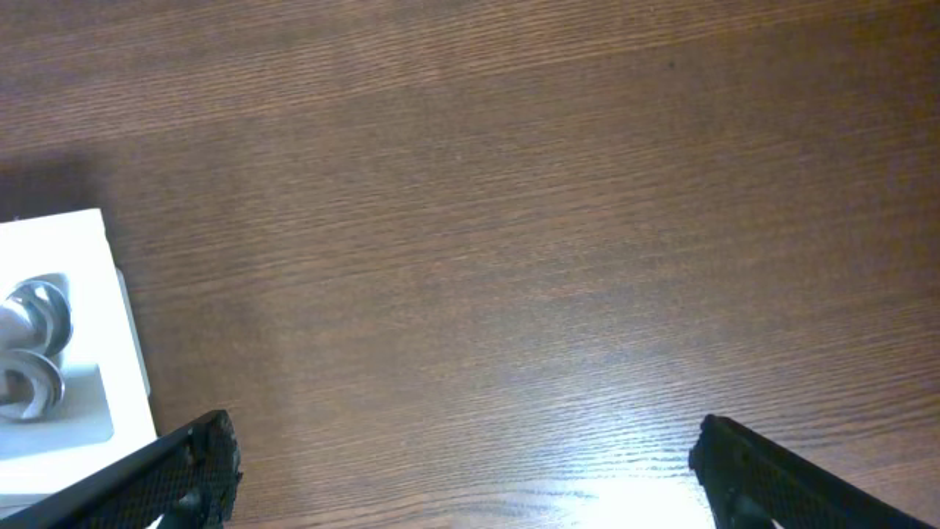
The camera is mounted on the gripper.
distance left right from fingers to the metal utensil at (34, 307)?
Left: 229 mm.
What's the remaining forward stroke to the metal utensil at (34, 307)?
144 mm.
